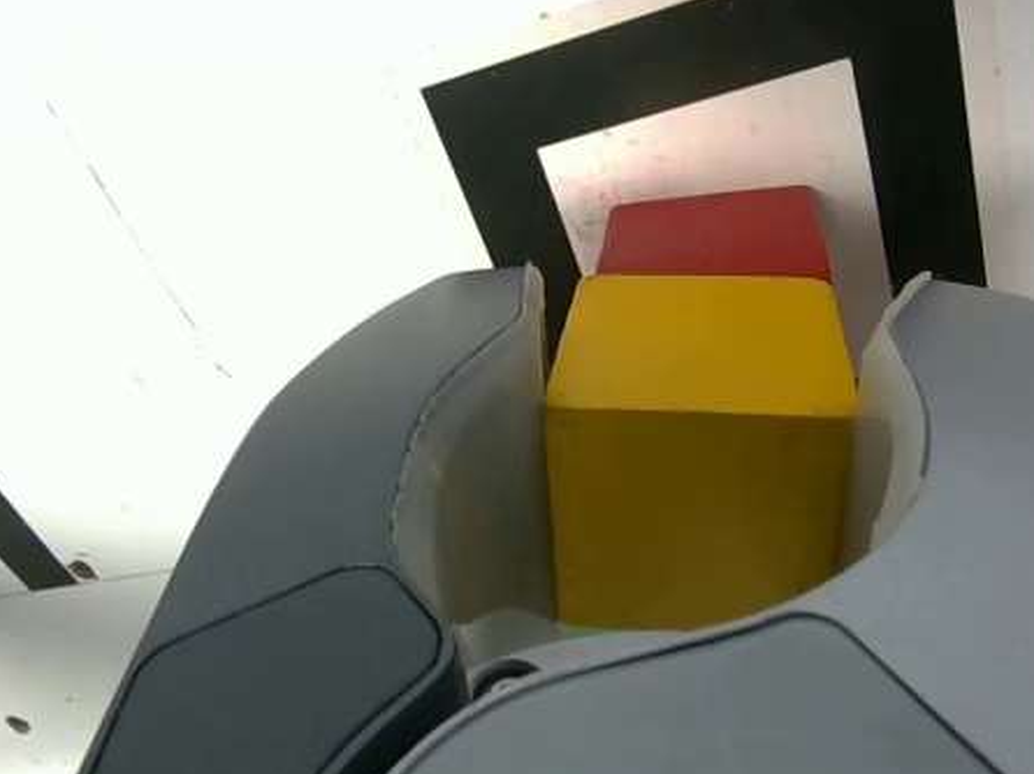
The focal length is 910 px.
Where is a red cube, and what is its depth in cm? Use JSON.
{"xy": [749, 230], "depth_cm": 16.5}
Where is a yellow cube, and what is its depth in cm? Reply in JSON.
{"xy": [698, 392], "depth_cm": 11.5}
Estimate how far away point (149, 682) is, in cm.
6.8
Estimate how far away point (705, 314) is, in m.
0.13
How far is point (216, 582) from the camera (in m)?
0.08
